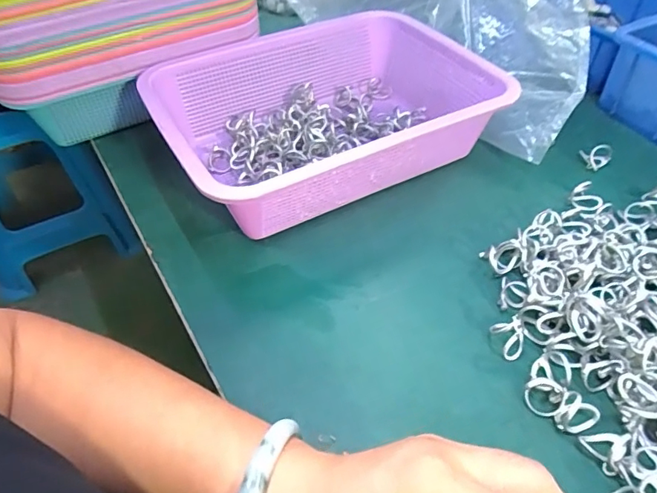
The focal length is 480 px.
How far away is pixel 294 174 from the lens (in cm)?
34.6

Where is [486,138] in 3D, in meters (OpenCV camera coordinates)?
(0.164, -0.112, 0.500)

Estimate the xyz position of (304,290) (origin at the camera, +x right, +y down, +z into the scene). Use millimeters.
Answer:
(-19, 34, 376)

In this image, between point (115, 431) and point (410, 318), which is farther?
point (410, 318)

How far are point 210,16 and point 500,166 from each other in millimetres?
323

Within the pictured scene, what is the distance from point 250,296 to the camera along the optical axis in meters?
0.377

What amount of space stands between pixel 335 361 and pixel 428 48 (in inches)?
13.82

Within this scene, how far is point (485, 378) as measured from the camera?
1.087 feet

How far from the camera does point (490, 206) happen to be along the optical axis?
442 millimetres

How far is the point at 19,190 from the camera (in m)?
1.511

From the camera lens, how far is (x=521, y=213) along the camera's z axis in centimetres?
43.6

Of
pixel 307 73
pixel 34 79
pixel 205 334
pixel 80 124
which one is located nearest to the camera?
pixel 205 334

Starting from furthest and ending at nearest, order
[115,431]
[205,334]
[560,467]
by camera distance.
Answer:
[205,334] → [560,467] → [115,431]

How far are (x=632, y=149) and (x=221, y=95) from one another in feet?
1.434

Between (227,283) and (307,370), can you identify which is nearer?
(307,370)

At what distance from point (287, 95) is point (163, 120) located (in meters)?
0.182

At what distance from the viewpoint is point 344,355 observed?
343mm

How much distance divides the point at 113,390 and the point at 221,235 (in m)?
0.187

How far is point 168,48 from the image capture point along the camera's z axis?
1.535 ft

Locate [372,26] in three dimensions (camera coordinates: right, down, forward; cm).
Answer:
(5.0, -24.7, 54.2)

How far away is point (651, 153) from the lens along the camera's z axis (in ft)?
1.661

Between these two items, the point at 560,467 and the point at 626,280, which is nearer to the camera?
the point at 560,467

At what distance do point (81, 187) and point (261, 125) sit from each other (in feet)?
2.736
